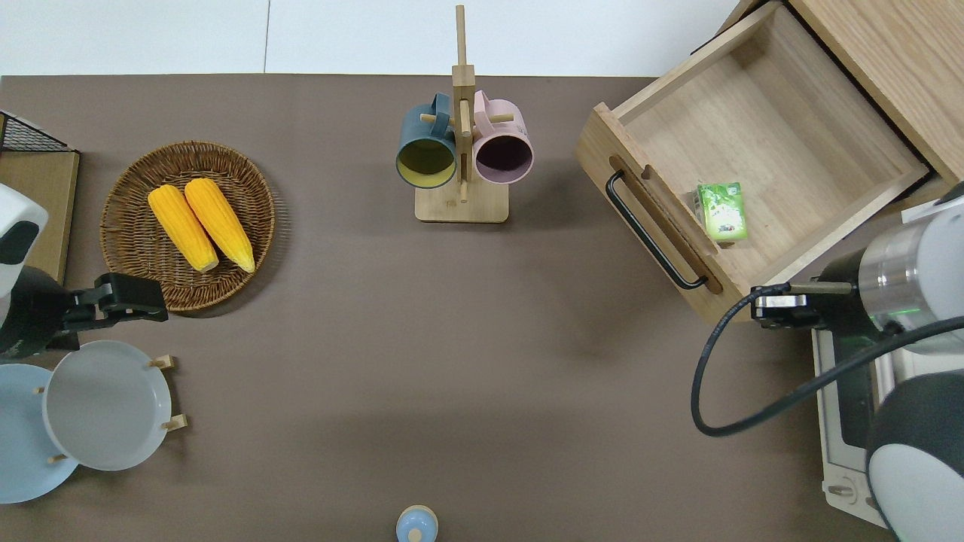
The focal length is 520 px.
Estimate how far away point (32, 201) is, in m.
0.353
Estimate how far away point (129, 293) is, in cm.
43.9
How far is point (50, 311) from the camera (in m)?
0.394
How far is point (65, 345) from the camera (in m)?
0.504
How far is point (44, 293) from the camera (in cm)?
39.0
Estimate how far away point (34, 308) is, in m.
0.380
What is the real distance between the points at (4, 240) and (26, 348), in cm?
9.7
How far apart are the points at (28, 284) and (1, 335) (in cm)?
3.9
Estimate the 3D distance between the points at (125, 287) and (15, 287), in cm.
7.5
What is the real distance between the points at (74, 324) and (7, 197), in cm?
13.0
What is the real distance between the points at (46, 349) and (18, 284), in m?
0.146
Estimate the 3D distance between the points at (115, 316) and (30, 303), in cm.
8.4
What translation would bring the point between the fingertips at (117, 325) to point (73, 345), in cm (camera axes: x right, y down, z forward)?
-3.8, 1.8, -0.8
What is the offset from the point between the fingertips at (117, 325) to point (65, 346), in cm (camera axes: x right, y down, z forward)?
-3.8, 1.9, -1.7
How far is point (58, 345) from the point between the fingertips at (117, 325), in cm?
4.9
